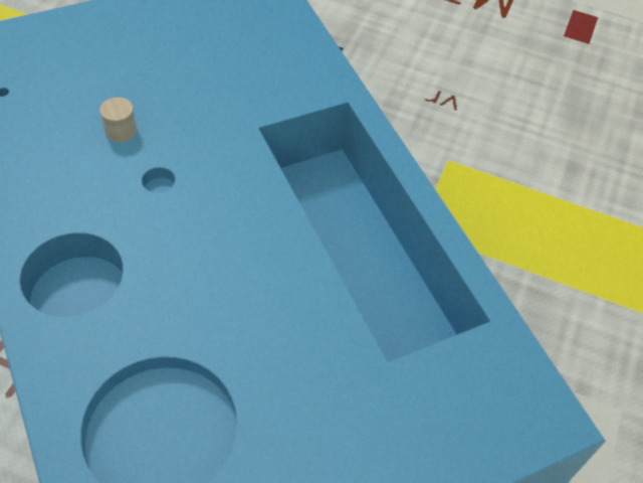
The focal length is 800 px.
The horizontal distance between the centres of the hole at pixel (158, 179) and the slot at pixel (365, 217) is 65 mm.
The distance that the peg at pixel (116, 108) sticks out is 10 mm.
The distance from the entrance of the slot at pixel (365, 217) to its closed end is 24 mm.
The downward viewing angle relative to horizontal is 54 degrees.
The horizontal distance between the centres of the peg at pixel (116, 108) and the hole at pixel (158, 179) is 24 mm.
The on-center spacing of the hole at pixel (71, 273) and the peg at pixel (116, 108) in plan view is 55 mm.
